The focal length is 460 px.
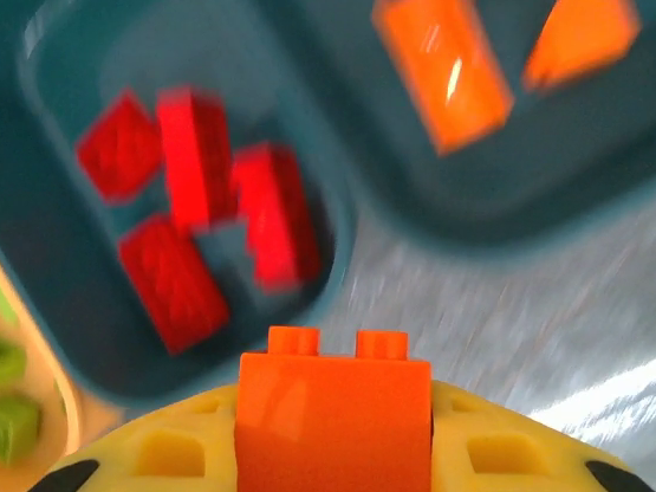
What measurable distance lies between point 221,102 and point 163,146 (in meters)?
0.043

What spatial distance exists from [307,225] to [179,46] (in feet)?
0.403

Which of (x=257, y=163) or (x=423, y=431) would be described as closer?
(x=423, y=431)

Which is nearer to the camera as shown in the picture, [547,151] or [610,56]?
[610,56]

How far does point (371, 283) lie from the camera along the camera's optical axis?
24.1cm

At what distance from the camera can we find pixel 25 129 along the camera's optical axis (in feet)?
0.893

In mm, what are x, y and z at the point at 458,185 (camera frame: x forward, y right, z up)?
(217, 62, 29)

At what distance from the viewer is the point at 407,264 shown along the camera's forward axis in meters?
0.235

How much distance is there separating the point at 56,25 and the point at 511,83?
0.838 ft

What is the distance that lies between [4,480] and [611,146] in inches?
15.71

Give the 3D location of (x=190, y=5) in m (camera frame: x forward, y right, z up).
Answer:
(0.245, -0.073, 0.129)

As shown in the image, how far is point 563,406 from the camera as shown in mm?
223

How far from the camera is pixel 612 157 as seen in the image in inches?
7.66

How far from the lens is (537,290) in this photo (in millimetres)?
218

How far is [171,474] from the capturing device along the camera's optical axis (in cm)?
6.5

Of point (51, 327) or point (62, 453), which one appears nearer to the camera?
point (51, 327)

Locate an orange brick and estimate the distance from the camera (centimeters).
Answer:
(332,422), 6.8 centimeters

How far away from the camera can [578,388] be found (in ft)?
0.720
